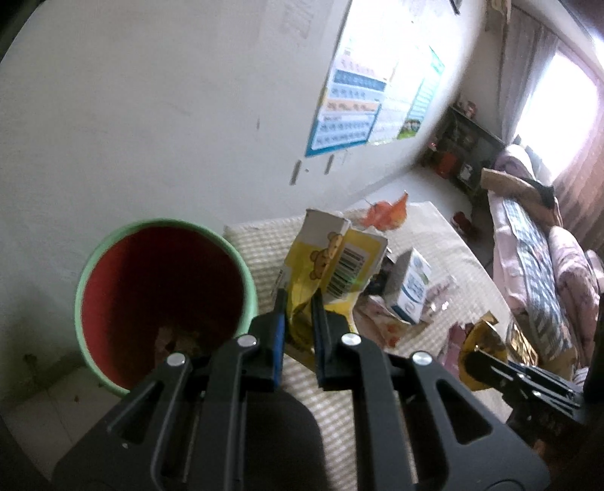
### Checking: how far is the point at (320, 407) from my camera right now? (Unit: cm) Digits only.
19.9

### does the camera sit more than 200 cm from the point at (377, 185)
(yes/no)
no

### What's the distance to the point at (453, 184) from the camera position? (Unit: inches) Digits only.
80.7

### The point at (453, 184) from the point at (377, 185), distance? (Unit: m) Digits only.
1.316

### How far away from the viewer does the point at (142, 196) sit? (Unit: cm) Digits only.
36.1

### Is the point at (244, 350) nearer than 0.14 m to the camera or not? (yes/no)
yes

